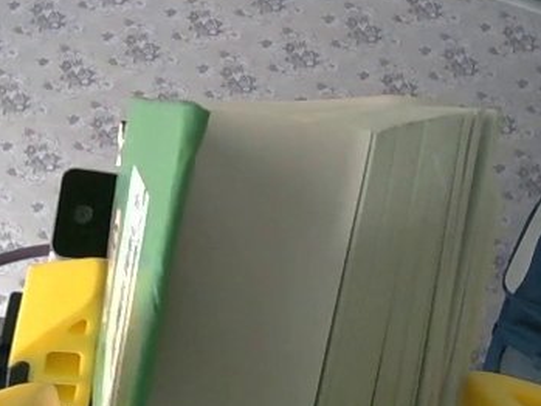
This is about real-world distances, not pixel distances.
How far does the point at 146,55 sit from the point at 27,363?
0.642 metres

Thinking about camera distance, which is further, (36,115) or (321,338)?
(36,115)

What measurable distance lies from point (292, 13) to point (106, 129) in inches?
11.02

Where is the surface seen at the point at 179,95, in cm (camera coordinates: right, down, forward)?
(-11.5, -13.5, 75.2)

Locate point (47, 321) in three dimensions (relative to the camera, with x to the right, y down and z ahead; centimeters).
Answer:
(-6.3, 3.3, 16.9)

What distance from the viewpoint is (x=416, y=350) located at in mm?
83

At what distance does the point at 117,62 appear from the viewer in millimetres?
754

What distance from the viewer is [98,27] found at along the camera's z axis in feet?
2.488

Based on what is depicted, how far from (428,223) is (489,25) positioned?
2.574 ft

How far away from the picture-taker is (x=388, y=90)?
765 mm

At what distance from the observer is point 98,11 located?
76.1 centimetres

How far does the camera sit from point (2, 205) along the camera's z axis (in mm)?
724

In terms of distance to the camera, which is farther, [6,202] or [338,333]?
[6,202]

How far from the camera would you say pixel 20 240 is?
719mm

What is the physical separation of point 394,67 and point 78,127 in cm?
40.5

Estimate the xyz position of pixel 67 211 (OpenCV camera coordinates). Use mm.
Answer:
(-81, 3, 239)

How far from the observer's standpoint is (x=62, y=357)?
168 mm

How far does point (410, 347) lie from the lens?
0.083 metres

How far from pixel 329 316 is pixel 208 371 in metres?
0.020

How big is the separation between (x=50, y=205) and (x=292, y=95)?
1.072 feet

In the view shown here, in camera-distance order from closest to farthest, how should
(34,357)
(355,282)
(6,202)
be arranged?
(355,282), (34,357), (6,202)

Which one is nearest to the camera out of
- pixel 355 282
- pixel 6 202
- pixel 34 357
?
pixel 355 282

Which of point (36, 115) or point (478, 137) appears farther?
point (36, 115)
